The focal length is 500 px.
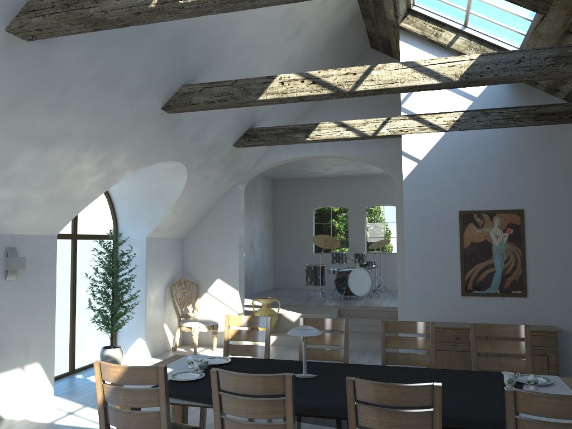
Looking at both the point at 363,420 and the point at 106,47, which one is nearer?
the point at 363,420

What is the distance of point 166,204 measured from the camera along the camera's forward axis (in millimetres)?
7235

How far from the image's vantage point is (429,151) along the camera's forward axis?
628cm

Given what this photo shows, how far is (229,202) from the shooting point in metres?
8.36

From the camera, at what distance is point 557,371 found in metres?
5.45

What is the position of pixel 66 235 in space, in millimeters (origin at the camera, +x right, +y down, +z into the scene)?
(-2885, 276, 6518)

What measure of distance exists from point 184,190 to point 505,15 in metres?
4.57

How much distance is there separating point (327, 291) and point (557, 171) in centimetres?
733

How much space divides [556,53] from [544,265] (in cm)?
270

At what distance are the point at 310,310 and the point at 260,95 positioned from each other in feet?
16.9

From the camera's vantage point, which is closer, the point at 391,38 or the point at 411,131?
the point at 411,131

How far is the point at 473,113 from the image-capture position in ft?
20.3

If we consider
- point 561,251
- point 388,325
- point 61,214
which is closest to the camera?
point 388,325

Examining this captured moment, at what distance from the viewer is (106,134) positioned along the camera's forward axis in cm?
485

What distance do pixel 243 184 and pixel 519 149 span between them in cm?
433

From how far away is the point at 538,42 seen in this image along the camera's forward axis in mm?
4917

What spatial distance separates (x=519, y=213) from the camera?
5952 mm

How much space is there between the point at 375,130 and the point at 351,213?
6571 mm

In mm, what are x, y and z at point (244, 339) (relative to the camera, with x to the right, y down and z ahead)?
(-399, 1196, 4745)

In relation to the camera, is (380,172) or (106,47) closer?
(106,47)

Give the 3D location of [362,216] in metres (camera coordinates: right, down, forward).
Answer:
(2.00, 0.05, 12.88)

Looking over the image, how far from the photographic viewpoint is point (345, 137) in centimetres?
661

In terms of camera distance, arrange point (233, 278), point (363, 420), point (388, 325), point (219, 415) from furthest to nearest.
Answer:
point (233, 278), point (388, 325), point (219, 415), point (363, 420)
